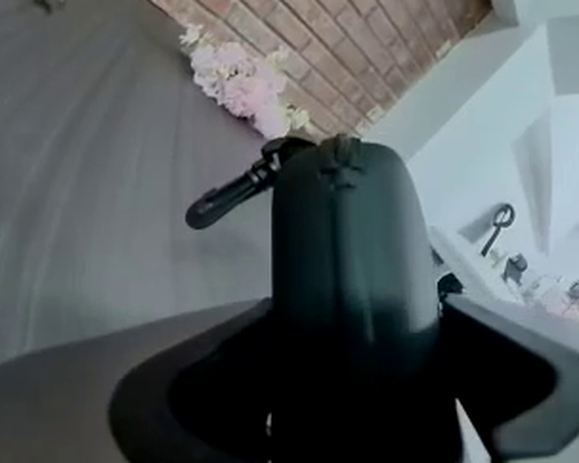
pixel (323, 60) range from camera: 635 mm
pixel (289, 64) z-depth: 623 mm
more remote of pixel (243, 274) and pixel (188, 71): pixel (188, 71)
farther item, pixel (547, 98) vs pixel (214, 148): pixel (547, 98)
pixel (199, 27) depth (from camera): 354 mm
